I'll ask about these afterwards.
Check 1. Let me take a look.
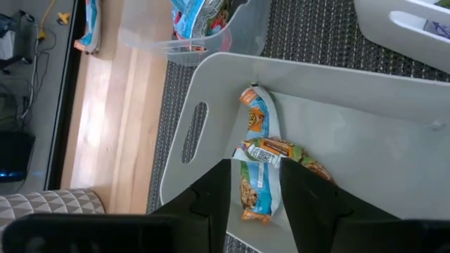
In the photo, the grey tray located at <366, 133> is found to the right of the gripper.
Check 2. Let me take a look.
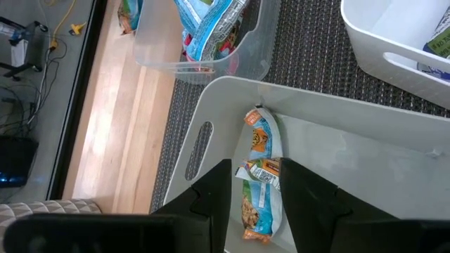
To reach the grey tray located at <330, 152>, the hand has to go right.
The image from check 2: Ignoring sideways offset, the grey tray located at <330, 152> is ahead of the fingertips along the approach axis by 9.9cm.
